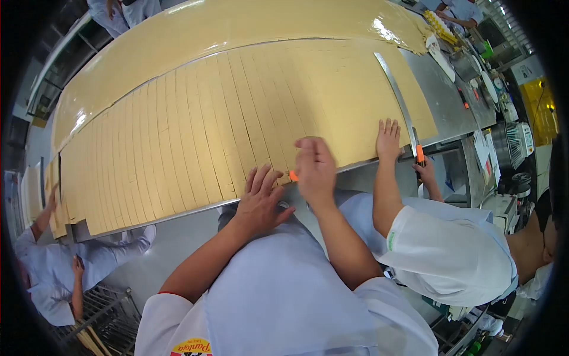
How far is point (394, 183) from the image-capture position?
0.389 meters

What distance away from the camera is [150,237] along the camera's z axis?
4.231ft

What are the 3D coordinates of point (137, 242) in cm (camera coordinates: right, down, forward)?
(-121.0, 51.0, 106.7)

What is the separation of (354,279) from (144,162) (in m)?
0.653

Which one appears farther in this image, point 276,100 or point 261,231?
point 276,100

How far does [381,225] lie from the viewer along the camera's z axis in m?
0.340

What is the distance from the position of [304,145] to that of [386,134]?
365 mm

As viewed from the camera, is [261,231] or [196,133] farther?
[196,133]

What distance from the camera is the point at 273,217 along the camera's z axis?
424mm

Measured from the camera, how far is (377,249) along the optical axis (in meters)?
0.444

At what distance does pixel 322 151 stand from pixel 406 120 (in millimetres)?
483

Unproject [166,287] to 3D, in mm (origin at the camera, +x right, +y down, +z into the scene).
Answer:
(-250, 225, 273)

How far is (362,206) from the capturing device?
1.861 feet

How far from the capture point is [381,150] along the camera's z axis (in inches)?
19.22

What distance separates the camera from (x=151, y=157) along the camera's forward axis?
0.447m

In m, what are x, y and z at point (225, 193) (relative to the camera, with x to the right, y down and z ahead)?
(-0.160, 0.038, 0.470)

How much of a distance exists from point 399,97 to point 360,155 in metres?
0.328

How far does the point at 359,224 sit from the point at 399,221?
23.8 cm

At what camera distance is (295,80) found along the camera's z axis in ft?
1.679

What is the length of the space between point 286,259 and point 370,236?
27.7 cm
